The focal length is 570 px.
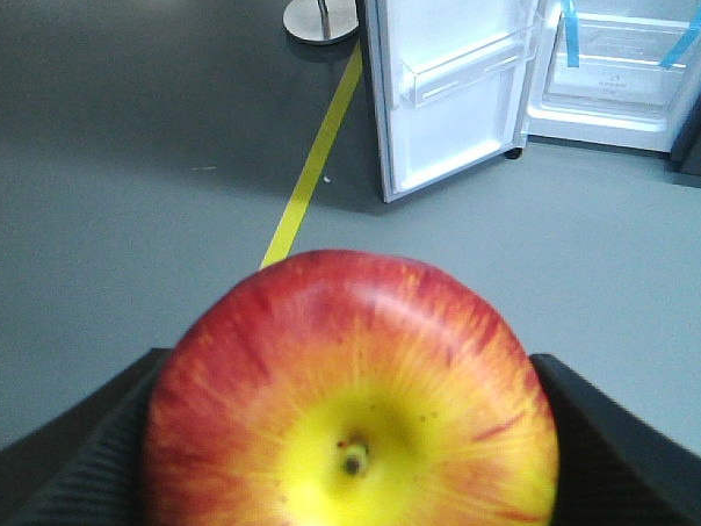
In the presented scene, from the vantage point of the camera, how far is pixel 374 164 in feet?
5.009

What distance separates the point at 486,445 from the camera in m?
0.092

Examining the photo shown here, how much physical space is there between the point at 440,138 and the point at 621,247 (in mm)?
482

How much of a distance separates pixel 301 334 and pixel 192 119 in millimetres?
1744

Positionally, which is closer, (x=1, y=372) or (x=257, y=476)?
(x=257, y=476)

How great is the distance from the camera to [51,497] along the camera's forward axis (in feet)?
0.234

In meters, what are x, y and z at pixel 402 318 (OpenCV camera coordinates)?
(0.009, 0.009, 0.096)

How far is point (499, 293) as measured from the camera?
1.288m

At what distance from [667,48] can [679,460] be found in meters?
1.386

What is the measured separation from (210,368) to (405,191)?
1.302 meters

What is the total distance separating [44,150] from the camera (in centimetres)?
172.7

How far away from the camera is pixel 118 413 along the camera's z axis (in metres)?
0.091

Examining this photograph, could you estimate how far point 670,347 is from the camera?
1.179 metres

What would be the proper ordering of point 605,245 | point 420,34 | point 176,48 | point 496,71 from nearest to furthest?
point 420,34 < point 496,71 < point 605,245 < point 176,48

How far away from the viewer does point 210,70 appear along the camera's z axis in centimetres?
181.9

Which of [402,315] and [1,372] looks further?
[1,372]

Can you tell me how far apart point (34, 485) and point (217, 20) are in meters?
2.105

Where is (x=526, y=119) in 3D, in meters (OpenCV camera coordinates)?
(0.428, -0.351, 1.389)

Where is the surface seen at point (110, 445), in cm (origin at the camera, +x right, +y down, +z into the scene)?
(-3.5, 2.7, 8.5)

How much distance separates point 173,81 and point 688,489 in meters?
1.936

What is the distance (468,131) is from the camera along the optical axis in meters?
1.323

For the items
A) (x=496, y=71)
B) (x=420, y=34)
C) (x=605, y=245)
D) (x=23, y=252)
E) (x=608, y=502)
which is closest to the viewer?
(x=608, y=502)
